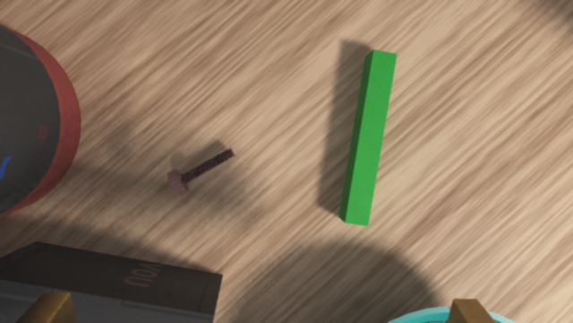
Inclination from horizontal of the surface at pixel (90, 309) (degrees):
0°
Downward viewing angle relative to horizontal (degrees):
84°
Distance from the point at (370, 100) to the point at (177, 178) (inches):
3.0 in
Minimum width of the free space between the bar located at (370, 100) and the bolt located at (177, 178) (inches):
1.7 in
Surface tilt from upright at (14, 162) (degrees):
0°
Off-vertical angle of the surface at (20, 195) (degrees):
0°
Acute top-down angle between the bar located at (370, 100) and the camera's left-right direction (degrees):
81°
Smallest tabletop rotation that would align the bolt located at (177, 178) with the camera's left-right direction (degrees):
29°
